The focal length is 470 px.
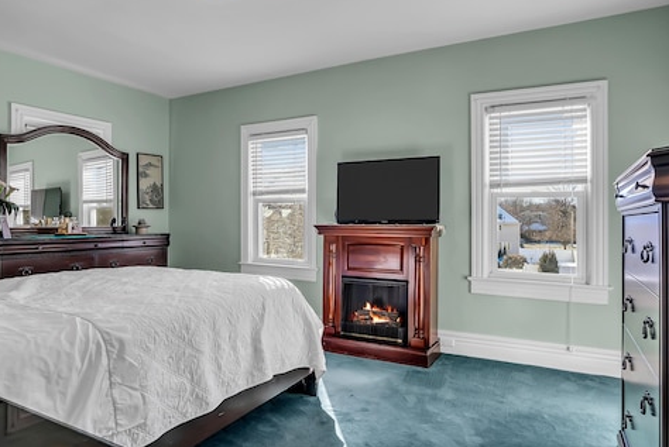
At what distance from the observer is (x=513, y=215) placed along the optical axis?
12.6 feet

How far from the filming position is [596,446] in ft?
8.00

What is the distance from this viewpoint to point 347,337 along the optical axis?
415 cm

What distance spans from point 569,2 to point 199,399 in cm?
346

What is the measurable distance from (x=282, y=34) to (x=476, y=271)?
255cm

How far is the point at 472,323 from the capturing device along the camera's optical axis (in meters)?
4.01

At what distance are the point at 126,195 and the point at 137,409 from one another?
374 centimetres

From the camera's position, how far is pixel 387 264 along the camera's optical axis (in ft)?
13.1

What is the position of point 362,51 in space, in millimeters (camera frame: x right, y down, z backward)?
(250, -1569, -4208)

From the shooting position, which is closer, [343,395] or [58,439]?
[58,439]

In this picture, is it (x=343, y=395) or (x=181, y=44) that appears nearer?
(x=343, y=395)

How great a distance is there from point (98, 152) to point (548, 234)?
14.5ft

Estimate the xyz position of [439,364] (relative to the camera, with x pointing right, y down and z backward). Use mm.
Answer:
(850, 1139, -3805)

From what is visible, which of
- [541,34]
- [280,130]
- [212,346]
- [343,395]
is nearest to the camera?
[212,346]

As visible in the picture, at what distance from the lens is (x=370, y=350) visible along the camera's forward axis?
3971 millimetres

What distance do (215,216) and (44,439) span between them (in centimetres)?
477

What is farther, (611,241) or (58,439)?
(611,241)

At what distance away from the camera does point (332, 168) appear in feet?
15.2

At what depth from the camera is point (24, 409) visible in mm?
904

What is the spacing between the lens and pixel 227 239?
211 inches

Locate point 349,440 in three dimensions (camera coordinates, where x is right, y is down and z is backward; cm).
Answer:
(8, 114, -248)

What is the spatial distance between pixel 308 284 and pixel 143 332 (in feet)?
9.48

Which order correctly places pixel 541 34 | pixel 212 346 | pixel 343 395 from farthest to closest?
1. pixel 541 34
2. pixel 343 395
3. pixel 212 346
